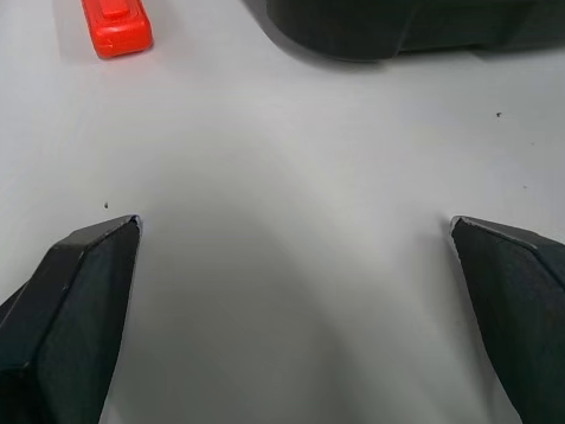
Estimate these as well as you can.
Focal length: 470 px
Input: Is the camera more than 6 cm away from the point at column 309, row 289? Answer yes or no.
Output: yes
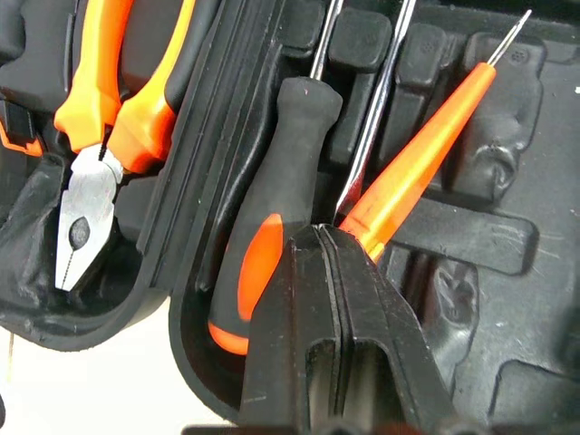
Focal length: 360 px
Input: Is the camera more than 24 cm away from the thin orange tester pen at column 427, row 154? Answer yes or no.
Output: no
